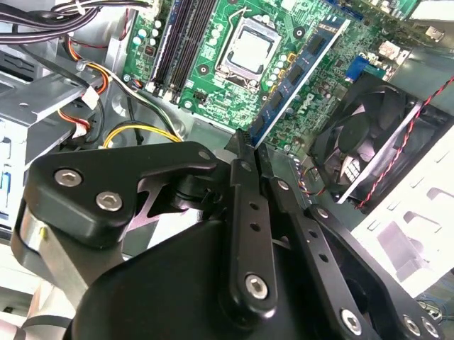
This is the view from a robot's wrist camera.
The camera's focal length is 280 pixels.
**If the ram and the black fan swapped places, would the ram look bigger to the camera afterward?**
no

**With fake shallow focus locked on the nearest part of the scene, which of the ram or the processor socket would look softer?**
the processor socket

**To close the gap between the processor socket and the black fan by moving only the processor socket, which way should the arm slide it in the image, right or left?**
right

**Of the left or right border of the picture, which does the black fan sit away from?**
left

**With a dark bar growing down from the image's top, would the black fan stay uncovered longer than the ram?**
yes

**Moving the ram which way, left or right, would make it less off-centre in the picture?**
left

